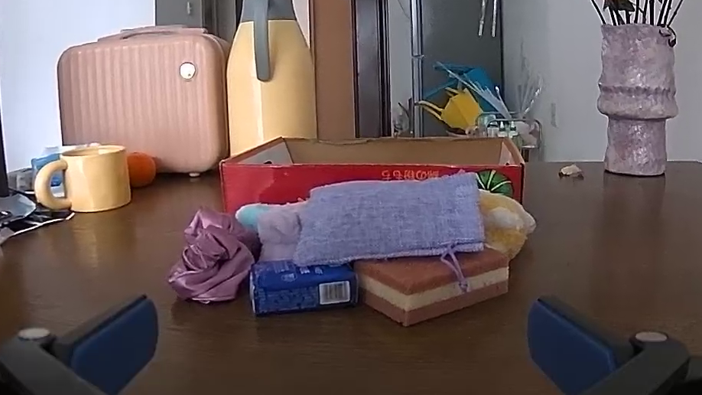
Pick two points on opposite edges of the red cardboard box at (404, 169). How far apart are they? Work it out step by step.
Actual size ≈ 31.8 cm
Opposite edges: (221, 177), (524, 165)
Apparent size = √((524 - 221)² + (177 - 165)²) = 303 px
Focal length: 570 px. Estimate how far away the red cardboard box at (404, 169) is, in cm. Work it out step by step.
Depth = focal length × actual size / apparent size = 570 × 31.8 / 303 = 59.8 cm
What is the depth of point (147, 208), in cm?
70.6
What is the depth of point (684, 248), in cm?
47.2
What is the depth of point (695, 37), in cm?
92.6
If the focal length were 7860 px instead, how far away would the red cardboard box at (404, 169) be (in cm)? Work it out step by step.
Depth = focal length × actual size / apparent size = 7860 × 31.8 / 303 = 824.9 cm
